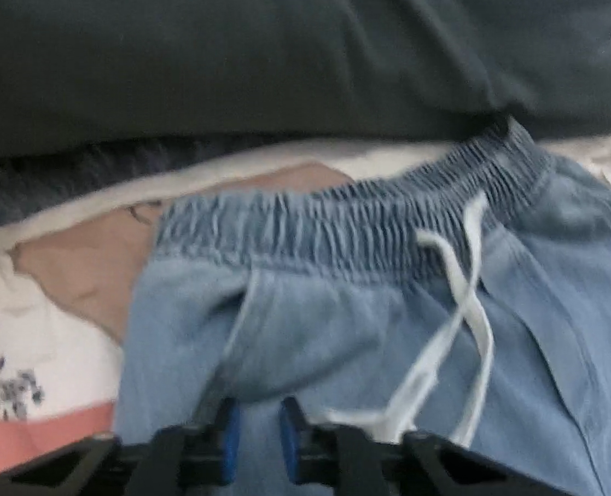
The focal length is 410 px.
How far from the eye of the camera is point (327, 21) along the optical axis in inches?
8.21

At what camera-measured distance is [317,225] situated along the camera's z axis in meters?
0.184

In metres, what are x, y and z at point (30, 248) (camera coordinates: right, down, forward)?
(-0.137, -0.004, 0.170)

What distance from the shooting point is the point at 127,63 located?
0.175 m

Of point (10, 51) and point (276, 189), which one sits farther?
point (276, 189)

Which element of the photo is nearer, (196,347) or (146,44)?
(196,347)

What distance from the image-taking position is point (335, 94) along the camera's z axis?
251mm

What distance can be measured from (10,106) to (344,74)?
194mm

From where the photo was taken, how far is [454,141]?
332 mm

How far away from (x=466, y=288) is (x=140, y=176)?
20.4 cm

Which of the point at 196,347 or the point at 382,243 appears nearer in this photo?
the point at 196,347

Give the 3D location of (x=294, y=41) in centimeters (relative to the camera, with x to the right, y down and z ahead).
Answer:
(-0.3, -11.8, 21.0)

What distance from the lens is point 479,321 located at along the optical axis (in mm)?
203

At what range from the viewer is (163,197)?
22.4 centimetres

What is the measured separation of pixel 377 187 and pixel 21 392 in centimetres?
21.7

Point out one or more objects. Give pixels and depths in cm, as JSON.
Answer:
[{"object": "dark grey cushion", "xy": [232, 36], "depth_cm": 19.2}]

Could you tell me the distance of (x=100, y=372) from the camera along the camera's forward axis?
15.1cm

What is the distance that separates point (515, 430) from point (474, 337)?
2.20 inches
